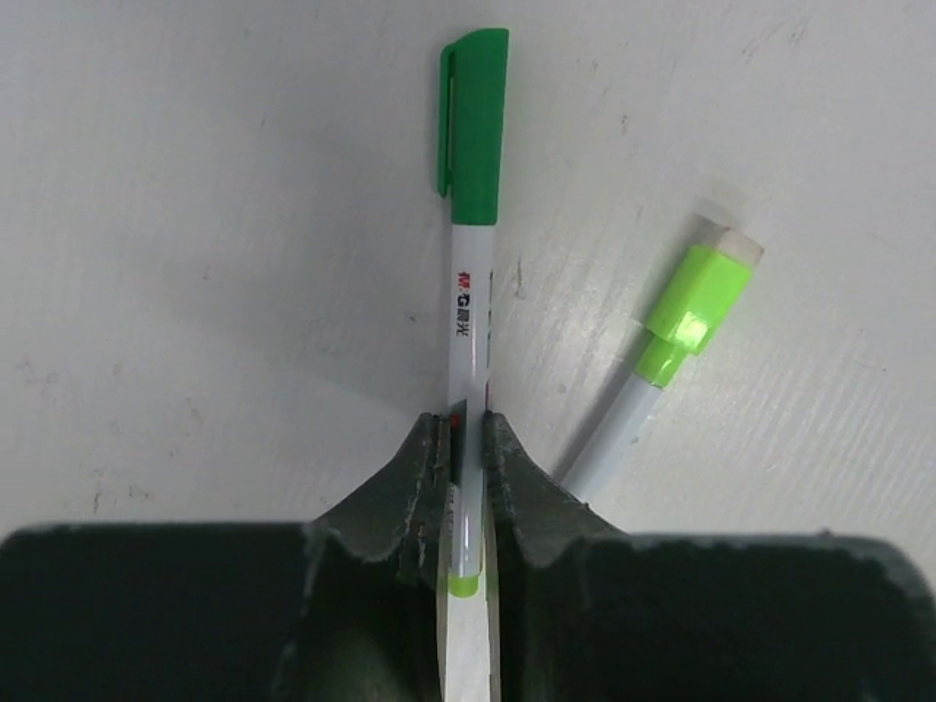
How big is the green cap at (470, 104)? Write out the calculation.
Physical size ≈ 4.1 cm
Edges: (464, 224), (475, 31)
Size in the image = √((475 − 464)² + (224 − 31)²) = 193 px
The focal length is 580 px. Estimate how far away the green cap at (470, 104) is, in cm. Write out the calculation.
Distance from the camera = focal length × physical size ÷ size in the image = 580 × 4.1 ÷ 193 = 12.3 cm
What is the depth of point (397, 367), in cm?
14.8
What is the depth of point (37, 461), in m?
0.150
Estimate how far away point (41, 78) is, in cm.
12.8
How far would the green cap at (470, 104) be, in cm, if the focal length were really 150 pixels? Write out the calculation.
Distance from the camera = focal length × physical size ÷ size in the image = 150 × 4.1 ÷ 193 = 3.2 cm
